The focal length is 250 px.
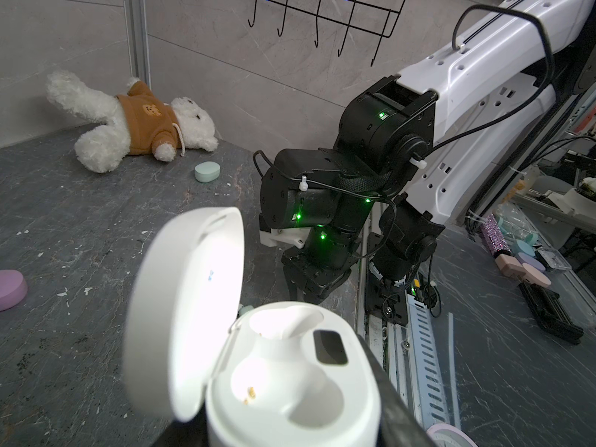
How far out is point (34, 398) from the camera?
0.239 meters

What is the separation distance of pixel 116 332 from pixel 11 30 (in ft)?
1.843

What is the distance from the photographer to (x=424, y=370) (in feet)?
1.208

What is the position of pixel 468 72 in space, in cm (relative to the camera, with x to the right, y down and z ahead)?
(15.2, -12.6, 21.9)

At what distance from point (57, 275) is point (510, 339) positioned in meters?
0.710

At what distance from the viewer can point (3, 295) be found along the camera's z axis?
0.270m

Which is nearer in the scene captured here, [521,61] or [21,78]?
[521,61]

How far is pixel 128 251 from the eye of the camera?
14.83 inches

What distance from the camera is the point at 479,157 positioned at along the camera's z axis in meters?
0.329

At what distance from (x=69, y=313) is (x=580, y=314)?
92.9 centimetres

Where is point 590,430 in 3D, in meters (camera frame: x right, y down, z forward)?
(0.411, 0.271, 0.370)

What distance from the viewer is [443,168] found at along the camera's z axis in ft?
1.152

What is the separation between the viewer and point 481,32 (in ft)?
0.752

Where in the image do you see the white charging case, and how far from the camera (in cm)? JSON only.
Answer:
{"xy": [287, 386], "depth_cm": 6.6}

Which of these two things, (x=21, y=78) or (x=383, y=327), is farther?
(x=21, y=78)

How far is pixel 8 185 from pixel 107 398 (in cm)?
38.8

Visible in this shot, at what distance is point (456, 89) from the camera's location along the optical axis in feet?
0.724

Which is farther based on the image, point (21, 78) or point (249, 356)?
point (21, 78)
